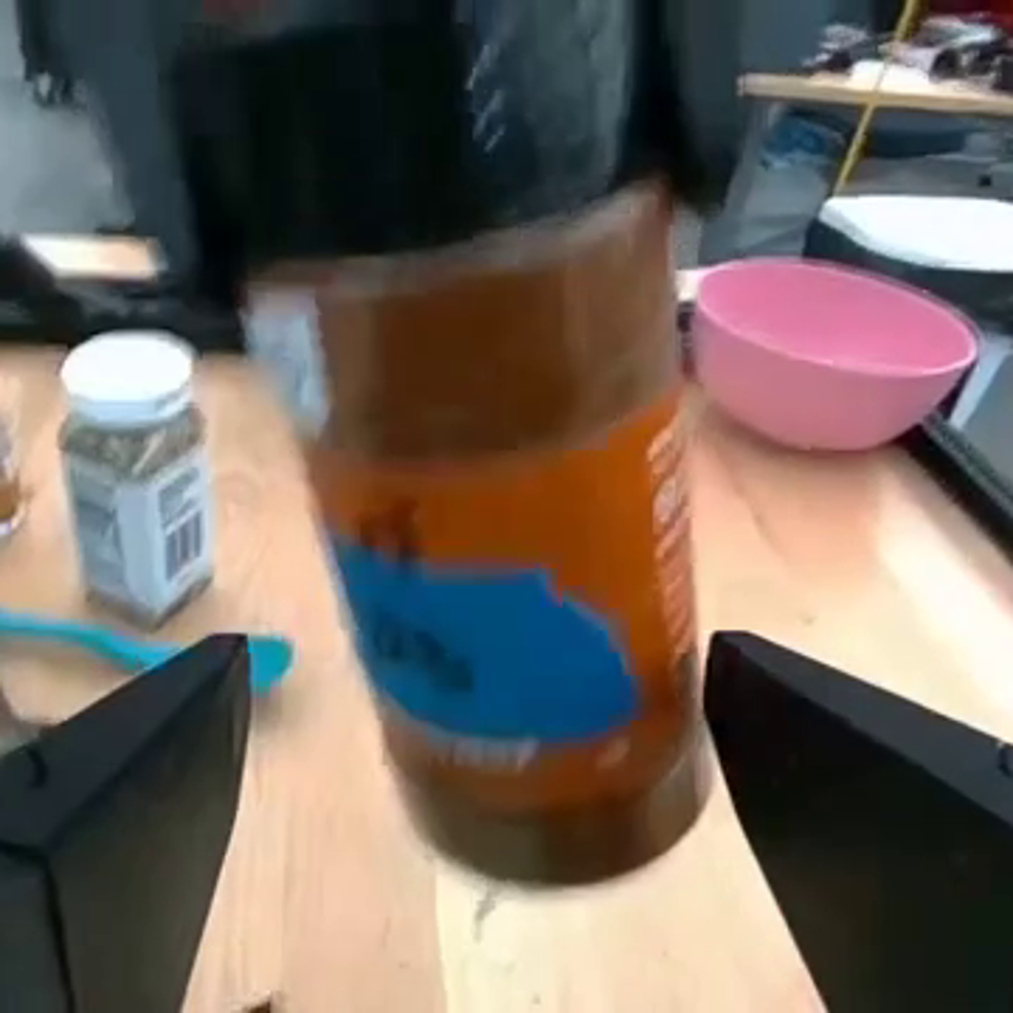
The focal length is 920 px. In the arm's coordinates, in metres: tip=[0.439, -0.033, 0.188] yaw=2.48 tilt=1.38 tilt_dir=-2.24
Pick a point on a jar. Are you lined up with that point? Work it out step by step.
Jar: at (510, 564)
Where the gripper would land if lowered straight down: (475, 665)
Error right in the picture: about -0.001 m
Error up in the picture: about -0.016 m (as if seen from straight overhead; perspective puts the point's pixel above the landing spot)
Picture right, in the arm's axes = (cos(yaw), sin(yaw)) = (cos(2.48), sin(2.48)) = (-0.789, 0.614)
Picture up, in the arm's axes = (-sin(yaw), cos(yaw)) = (-0.614, -0.789)
Move = error right * picture right + error up * picture up = -0.001 * (-0.789, 0.614) + (-0.016) * (-0.614, -0.789) = (0.011, 0.012) m
Goal = tip + move = (0.439, -0.033) + (0.011, 0.012) = (0.450, -0.021) m
Length of the move = sqrt(0.011^2 + 0.012^2) = 0.016 m
Lined up (within 0.02 m)? 0.016 < 0.02, so yes
